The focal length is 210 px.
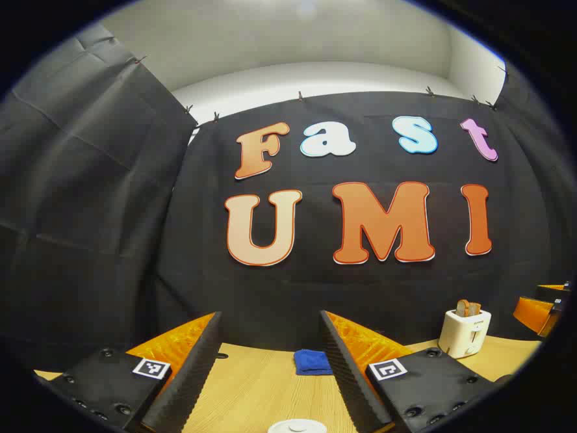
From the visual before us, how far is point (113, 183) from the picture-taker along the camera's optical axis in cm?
54.9

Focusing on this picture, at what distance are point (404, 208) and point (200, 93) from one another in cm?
208.4

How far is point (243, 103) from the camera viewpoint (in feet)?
4.39

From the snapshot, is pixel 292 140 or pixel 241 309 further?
pixel 292 140

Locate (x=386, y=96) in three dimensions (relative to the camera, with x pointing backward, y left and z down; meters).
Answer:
(-0.870, -0.554, -0.749)

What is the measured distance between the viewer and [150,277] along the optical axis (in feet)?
2.33

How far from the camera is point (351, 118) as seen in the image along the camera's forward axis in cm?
86.4

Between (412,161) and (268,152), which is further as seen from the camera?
(268,152)

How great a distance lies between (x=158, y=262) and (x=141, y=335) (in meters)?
0.39

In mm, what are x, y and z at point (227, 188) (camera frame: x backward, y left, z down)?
(-919, 281, -150)

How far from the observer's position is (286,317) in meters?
0.67

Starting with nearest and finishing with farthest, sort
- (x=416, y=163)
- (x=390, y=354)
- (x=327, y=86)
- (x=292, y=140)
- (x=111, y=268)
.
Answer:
(x=390, y=354), (x=111, y=268), (x=416, y=163), (x=292, y=140), (x=327, y=86)

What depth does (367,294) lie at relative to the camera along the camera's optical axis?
619mm

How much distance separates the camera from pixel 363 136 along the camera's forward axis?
81.2cm

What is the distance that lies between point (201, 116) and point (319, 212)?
1.32m

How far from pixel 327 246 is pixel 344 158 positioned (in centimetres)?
40.7

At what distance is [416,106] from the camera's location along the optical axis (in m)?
0.80

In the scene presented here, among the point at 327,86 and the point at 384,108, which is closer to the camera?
the point at 384,108

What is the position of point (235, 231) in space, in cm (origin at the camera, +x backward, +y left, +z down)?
(-82.2, 21.5, 6.7)

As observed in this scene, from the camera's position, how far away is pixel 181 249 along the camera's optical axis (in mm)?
821

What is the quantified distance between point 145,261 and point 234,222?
41.9cm

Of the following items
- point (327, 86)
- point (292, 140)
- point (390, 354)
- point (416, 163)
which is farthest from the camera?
point (327, 86)

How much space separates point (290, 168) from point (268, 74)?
56.95 inches
